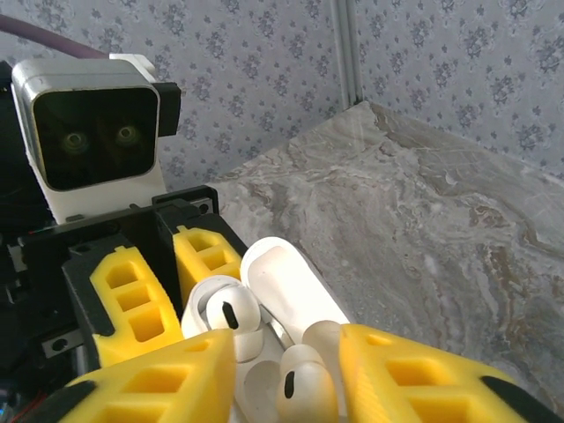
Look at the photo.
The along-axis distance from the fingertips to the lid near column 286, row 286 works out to 1.7 centimeters.
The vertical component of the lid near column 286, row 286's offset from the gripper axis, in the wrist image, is 0.6 centimeters up.
